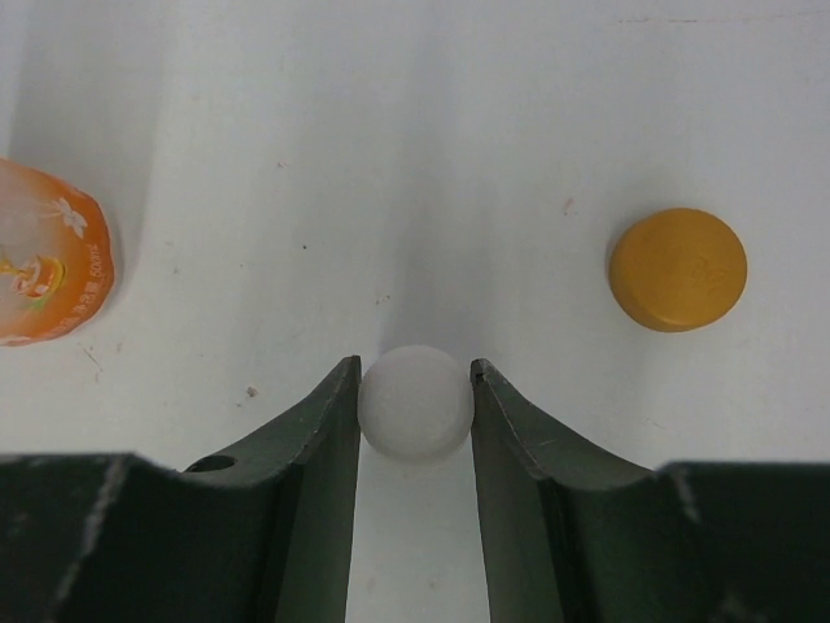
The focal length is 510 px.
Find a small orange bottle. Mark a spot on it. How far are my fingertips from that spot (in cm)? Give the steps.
Where the fingertips would meet: at (416, 372), depth: about 14.9 cm
Small orange bottle: at (56, 253), depth: about 16.4 cm
Ahead = object depth - fingertip depth = 16.4 - 14.9 = 1.5 cm
Right of the fingertips: about -11.8 cm
Down from the fingertips: about -3.7 cm
Total distance = sqrt(ahead^2 + right^2 + down^2) = sqrt(1.5^2 + (-11.8)^2 + (-3.7)^2) = 12.5 cm
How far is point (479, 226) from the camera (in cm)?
18.3
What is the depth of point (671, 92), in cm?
17.9
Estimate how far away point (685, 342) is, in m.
0.171
